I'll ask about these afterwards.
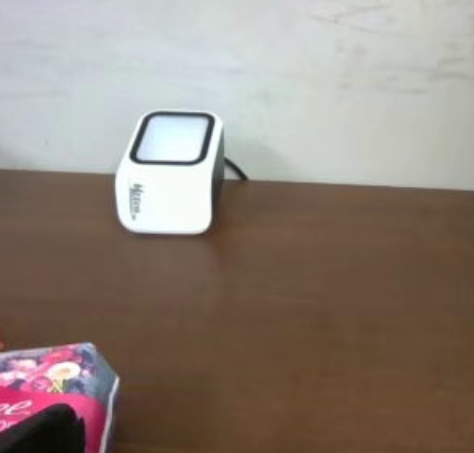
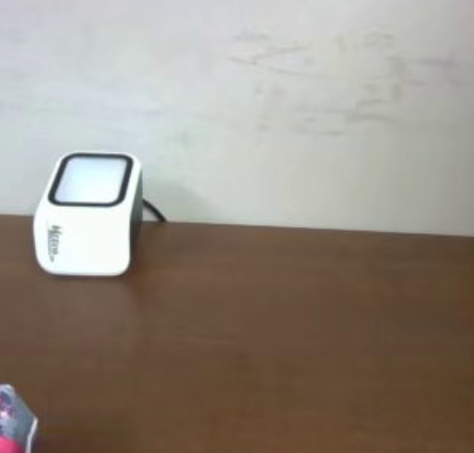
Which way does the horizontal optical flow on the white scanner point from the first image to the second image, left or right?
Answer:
left
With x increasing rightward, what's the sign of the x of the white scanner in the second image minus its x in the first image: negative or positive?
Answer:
negative
